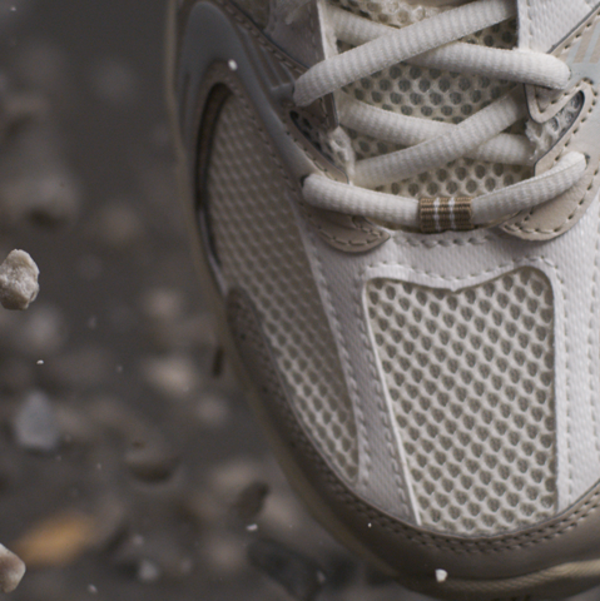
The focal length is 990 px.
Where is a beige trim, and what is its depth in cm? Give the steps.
Pixel: (445, 214)
Edges: (420, 215), (472, 212)
Span in the image = sqrt((472 - 420)**2 + (215 - 212)**2) = 52 px
Real span ~ 1.2 cm
Depth = focal length * real span / span in the image = 990 * 1.2 / 52 = 22.8 cm
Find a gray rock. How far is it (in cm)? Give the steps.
Pixel: (36, 425)
Edges: (34, 391), (40, 451)
Span in the image = sqrt((40 - 34)**2 + (451 - 391)**2) = 60 px
Real span ~ 1.7 cm
Depth = focal length * real span / span in the image = 990 * 1.7 / 60 = 28.1 cm
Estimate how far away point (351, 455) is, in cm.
24.7
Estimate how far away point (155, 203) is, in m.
0.29
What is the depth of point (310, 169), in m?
0.23
